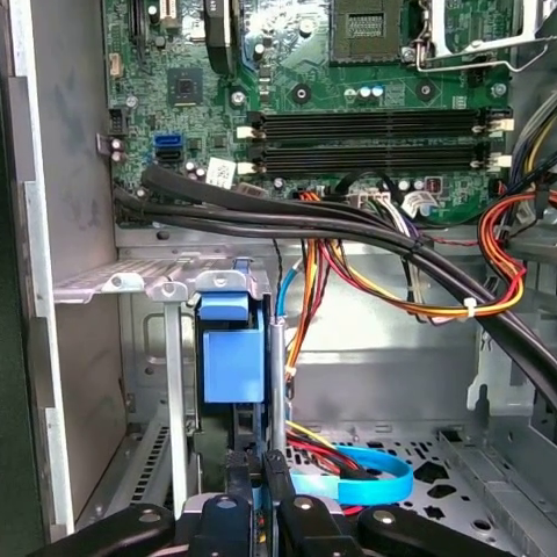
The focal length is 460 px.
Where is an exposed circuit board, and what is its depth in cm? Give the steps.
Location: (316, 63)
Endpoints: (108, 80), (490, 116)
Size in pixels = sqrt((490 - 108)^2 + (116 - 80)^2) = 384 px
Actual size ≈ 23.0 cm
Depth = focal length * actual size / size in pixels = 460 * 23.0 / 384 = 27.6 cm
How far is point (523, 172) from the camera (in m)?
0.28
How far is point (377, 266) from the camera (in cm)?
31.3
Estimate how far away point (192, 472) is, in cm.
17.7
